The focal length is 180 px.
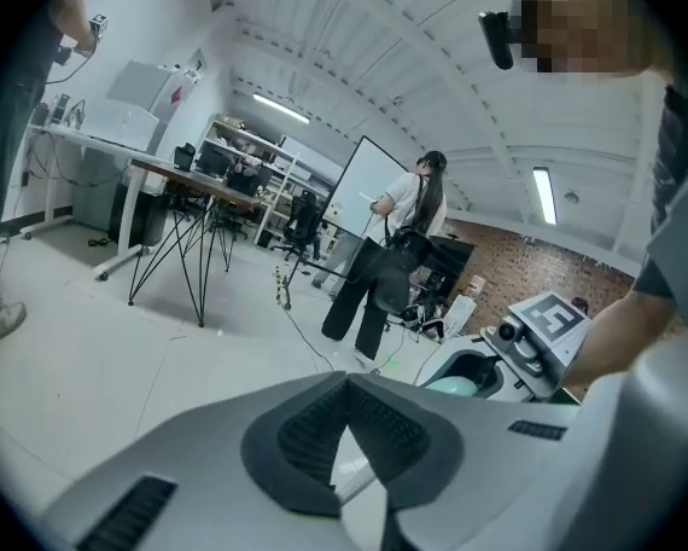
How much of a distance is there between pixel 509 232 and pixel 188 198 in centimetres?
699.9

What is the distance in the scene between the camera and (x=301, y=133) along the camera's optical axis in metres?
4.231

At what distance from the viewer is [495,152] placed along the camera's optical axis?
74.87 inches

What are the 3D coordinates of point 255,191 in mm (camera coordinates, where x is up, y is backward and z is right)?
(1454, -2846, -1548)

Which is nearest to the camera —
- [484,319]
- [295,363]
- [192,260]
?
[295,363]

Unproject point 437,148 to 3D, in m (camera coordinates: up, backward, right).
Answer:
(2.568, -2.957, 1.852)

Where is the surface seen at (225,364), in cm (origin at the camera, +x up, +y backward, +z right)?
(-48.9, -85.5, -65.9)

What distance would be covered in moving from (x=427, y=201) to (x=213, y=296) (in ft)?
6.203

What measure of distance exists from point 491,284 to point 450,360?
14.509 feet

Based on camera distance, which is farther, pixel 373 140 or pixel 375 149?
pixel 373 140

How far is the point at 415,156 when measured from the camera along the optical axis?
343.0 centimetres

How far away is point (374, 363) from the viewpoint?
5.202 ft

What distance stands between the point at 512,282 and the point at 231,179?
5601mm

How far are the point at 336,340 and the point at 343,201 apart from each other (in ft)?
4.532

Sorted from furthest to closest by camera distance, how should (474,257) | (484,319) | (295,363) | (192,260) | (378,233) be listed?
1. (474,257)
2. (484,319)
3. (192,260)
4. (378,233)
5. (295,363)

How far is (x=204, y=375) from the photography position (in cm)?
72.6

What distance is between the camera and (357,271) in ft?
4.794

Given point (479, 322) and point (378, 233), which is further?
point (479, 322)

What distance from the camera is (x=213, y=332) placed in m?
1.005

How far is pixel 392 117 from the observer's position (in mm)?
2741

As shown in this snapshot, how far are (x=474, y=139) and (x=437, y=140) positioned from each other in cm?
76.4

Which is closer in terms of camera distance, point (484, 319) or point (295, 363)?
point (295, 363)

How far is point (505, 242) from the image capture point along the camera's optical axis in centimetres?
325.5
